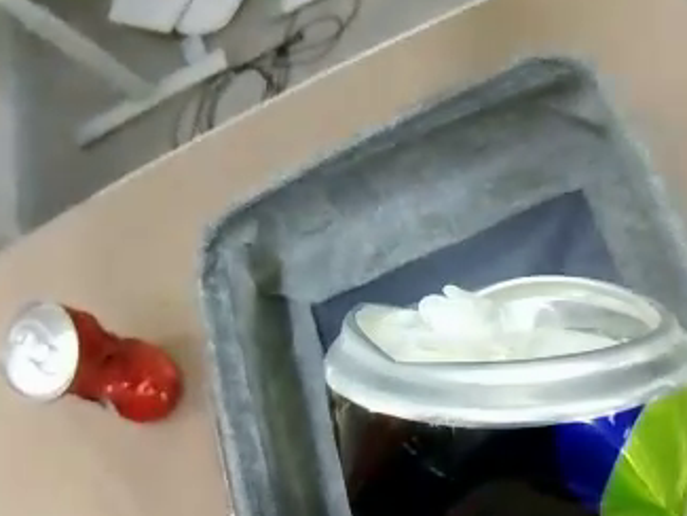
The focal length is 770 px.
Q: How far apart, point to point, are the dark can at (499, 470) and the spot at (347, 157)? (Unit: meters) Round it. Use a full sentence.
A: The distance separating the dark can at (499, 470) and the spot at (347, 157) is roughly 0.29 m.
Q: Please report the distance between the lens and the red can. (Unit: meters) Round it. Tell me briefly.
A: The depth at the red can is 0.39 m.
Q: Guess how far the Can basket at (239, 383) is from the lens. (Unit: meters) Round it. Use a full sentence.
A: Relative to the camera, the Can basket at (239, 383) sits at a depth of 0.37 m.
